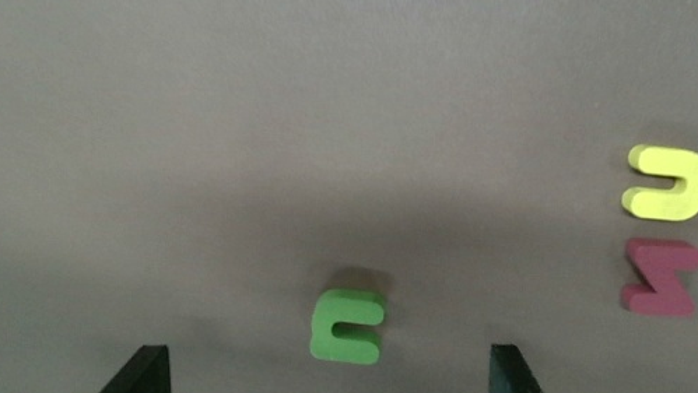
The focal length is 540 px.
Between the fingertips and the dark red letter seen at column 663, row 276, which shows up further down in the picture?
The fingertips.

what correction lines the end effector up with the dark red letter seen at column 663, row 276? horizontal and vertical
10.8 cm right, 2.0 cm up.

